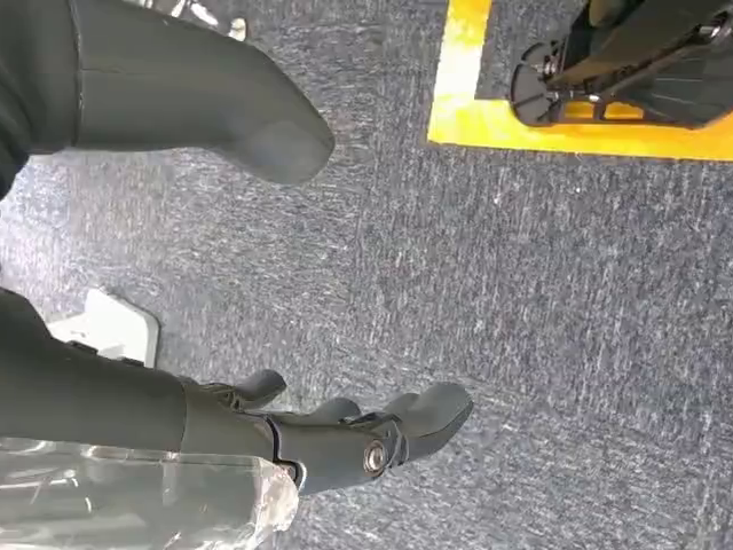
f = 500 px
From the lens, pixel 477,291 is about 63 cm away.
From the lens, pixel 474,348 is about 64 cm away.
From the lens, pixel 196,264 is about 90 cm away.
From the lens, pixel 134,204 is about 99 cm away.
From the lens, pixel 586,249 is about 56 cm away.
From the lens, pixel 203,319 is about 90 cm away.
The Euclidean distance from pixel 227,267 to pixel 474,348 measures 46 cm.
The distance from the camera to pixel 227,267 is 86 cm.
